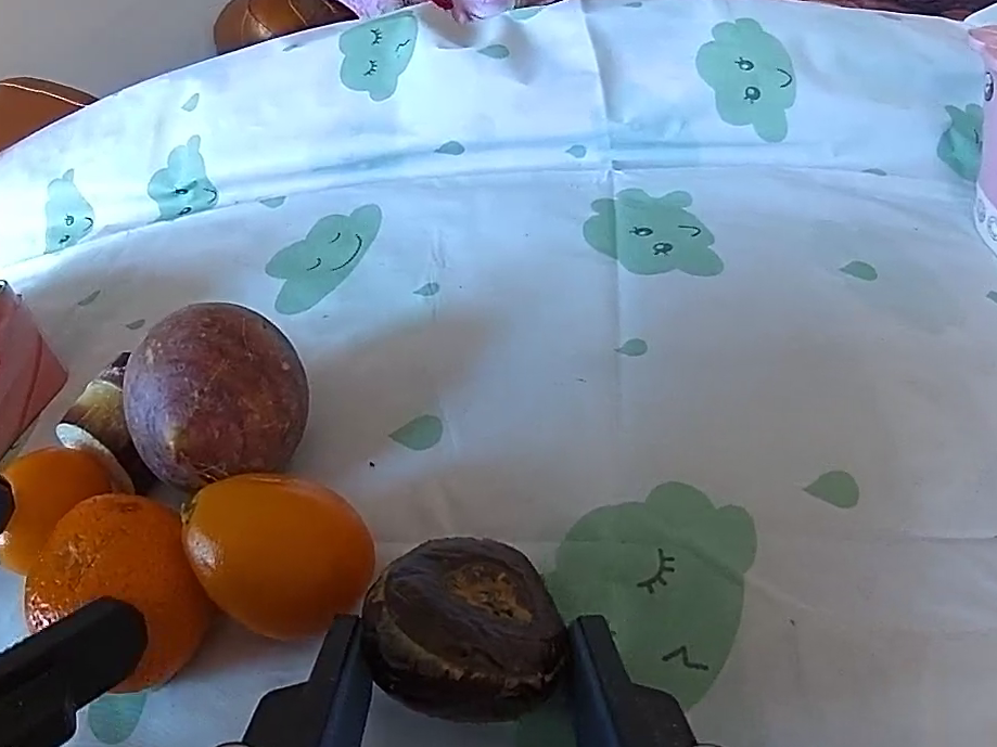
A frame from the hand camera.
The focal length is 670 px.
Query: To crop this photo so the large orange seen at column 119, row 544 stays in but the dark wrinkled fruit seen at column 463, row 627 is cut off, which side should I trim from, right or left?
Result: Right
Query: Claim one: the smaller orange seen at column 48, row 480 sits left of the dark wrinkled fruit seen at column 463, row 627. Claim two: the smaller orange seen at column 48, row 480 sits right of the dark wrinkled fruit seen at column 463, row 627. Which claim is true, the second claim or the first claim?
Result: The first claim
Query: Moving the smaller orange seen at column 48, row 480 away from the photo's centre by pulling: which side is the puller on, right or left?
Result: Left
